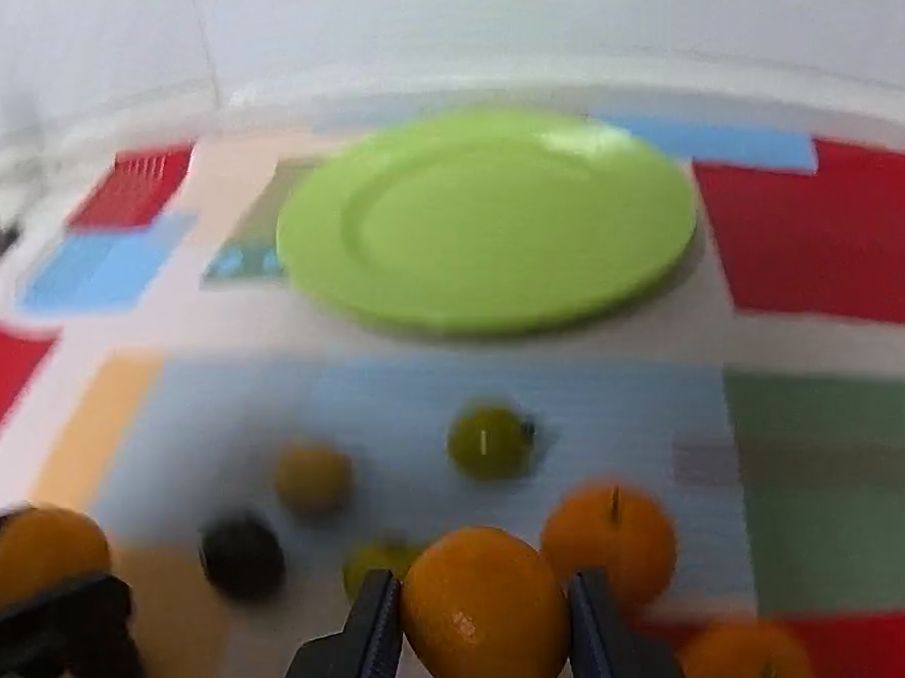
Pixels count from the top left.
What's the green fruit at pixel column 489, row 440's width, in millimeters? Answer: 29
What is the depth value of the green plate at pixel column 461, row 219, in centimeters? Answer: 32.6
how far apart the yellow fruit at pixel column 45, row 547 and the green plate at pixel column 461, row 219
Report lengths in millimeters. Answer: 266
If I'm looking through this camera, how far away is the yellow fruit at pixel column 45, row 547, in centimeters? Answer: 11.2
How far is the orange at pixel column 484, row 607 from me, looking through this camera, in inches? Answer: 4.1
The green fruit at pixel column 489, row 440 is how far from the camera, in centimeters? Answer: 20.5
